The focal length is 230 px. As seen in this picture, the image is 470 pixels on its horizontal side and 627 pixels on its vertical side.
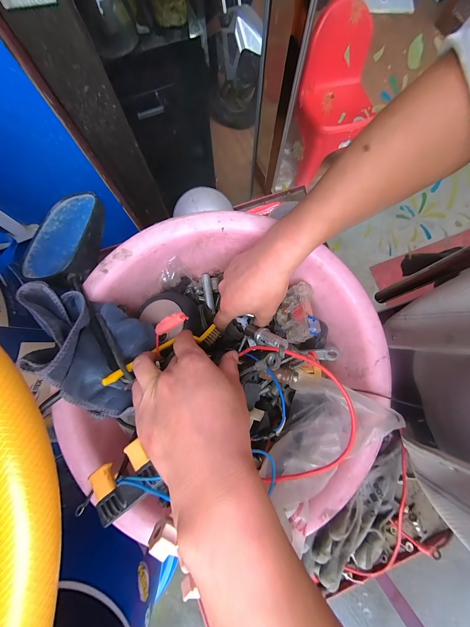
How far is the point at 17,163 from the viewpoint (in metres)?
0.390

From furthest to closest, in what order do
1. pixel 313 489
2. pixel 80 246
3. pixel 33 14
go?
pixel 33 14 → pixel 80 246 → pixel 313 489

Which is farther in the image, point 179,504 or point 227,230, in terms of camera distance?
point 227,230

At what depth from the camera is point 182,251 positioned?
323 millimetres

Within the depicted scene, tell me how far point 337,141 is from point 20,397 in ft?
4.749

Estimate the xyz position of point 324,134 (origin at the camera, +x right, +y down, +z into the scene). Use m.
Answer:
(0.417, -0.837, 1.088)

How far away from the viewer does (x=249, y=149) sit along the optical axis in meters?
1.360

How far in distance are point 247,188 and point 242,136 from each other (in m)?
0.351

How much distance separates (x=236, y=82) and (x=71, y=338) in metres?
1.544

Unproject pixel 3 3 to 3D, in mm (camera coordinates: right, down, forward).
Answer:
(-282, -376, 283)

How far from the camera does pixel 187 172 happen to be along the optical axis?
88.3cm

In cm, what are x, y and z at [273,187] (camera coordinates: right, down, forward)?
(20.4, -66.9, 123.5)

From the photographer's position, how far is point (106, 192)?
1.631 feet

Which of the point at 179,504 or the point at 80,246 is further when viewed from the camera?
the point at 80,246

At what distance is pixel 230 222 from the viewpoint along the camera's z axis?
11.60 inches

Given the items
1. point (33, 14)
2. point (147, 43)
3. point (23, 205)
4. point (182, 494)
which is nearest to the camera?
point (182, 494)

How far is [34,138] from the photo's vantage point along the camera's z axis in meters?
0.363

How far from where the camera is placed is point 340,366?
12.82 inches

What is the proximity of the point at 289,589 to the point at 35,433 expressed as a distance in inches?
6.31

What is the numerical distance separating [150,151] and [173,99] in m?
0.160

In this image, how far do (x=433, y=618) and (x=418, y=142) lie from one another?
1965 mm

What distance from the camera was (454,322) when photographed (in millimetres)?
270
